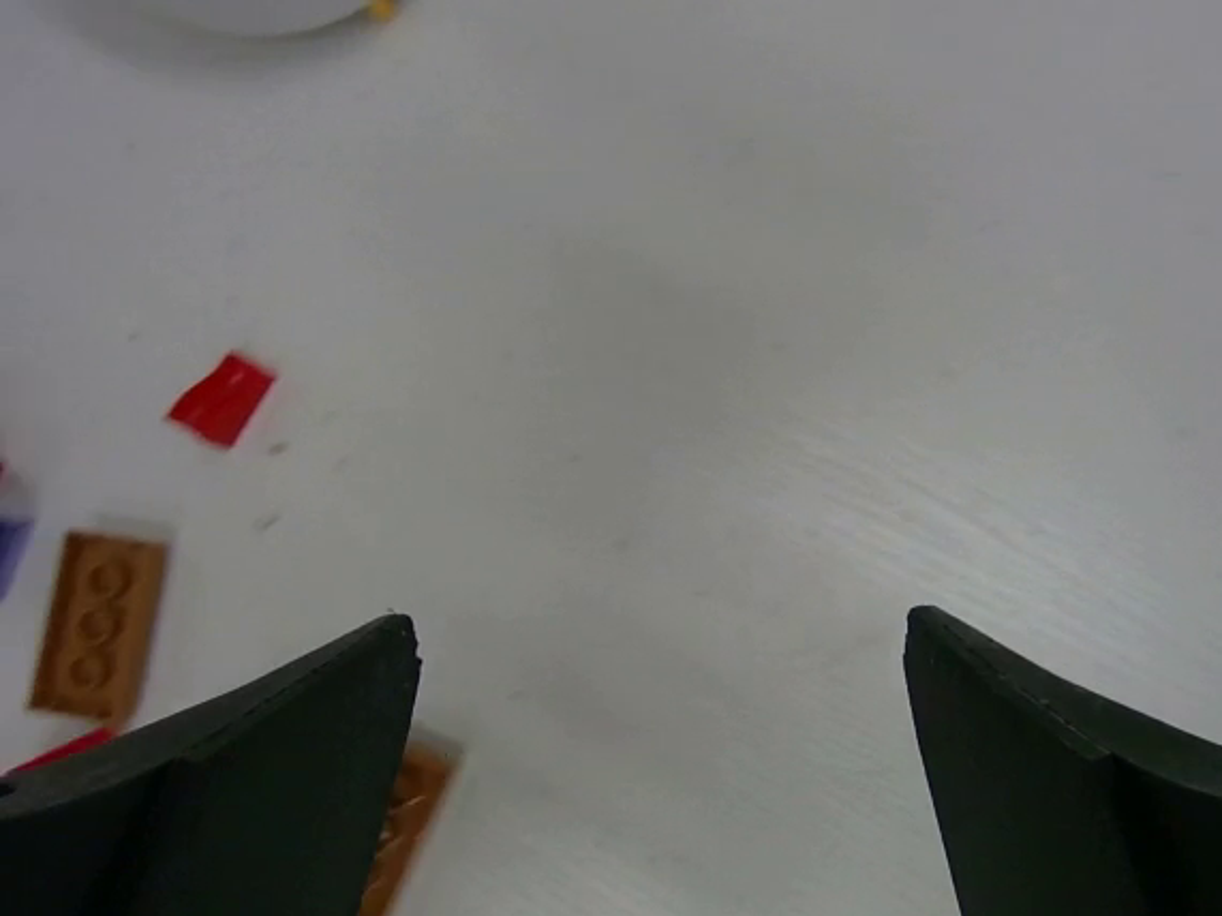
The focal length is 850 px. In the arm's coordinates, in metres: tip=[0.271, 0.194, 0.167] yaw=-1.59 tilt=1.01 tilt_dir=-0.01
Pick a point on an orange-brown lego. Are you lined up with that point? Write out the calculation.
Orange-brown lego: pixel (93, 662)
Where the gripper would land, going straight down: (686, 632)
Offset right in the picture ≈ -0.207 m
Offset up in the picture ≈ -0.009 m
Picture right, in the arm's axes = (cos(yaw), sin(yaw)) = (cos(-1.59), sin(-1.59)) = (-0.019, -1.000)
Picture up, in the arm's axes = (-sin(yaw), cos(yaw)) = (1.000, -0.019)
Move = offset right · picture right + offset up · picture up = -0.207 · (-0.019, -1.000) + (-0.009) · (1.000, -0.019) = (-0.005, 0.207) m
New position = tip + move = (0.271, 0.194) + (-0.005, 0.207) = (0.266, 0.401) m
Length of the move = √((-0.005)² + 0.207²) = 0.207 m
Lined up (within 0.02 m)? 0.207 ≥ 0.02, so no
